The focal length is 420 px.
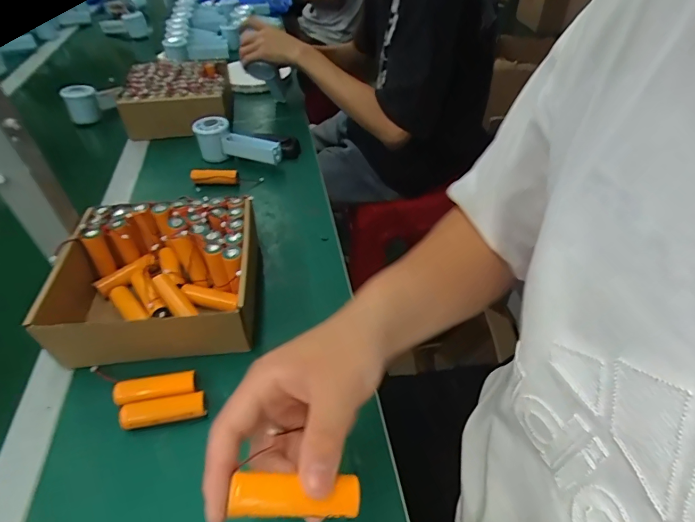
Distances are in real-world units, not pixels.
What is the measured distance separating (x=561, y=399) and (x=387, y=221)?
2.370 ft

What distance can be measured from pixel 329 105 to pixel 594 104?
101.2cm

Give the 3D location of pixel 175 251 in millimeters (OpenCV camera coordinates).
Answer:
(-213, -12, 513)

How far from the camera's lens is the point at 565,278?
273mm

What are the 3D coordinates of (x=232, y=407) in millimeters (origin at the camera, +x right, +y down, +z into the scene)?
(-70, 89, 254)

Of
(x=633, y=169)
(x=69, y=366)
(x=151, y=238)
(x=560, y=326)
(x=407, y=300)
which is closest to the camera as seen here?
(x=633, y=169)

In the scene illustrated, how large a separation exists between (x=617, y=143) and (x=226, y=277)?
1.317 feet

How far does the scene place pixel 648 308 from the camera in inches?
8.51

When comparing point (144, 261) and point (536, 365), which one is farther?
point (144, 261)

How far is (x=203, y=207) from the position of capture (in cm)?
49.2

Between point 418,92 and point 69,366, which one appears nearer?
point 69,366

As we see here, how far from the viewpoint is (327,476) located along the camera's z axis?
0.743 feet

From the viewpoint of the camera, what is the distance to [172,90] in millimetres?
740

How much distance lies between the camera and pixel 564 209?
27.4cm

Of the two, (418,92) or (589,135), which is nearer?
(589,135)

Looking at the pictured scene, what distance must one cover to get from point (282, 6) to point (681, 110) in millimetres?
1604

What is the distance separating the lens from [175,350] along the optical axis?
1.373ft

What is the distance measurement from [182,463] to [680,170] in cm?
41.9

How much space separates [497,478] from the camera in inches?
14.44

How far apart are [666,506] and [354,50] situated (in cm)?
107.7

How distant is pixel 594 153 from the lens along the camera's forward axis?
248 millimetres

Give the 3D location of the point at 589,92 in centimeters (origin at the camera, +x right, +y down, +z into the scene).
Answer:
(14.8, -10.3, 25.4)

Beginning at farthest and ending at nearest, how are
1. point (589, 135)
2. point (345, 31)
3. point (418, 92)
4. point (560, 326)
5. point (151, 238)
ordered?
1. point (345, 31)
2. point (418, 92)
3. point (151, 238)
4. point (560, 326)
5. point (589, 135)
